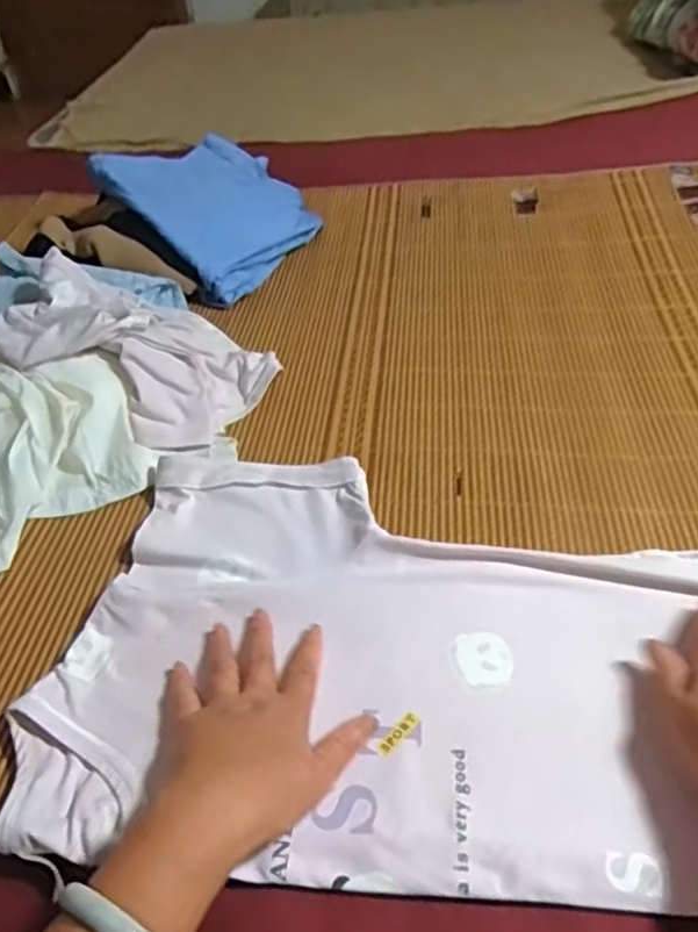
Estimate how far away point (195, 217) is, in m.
1.034
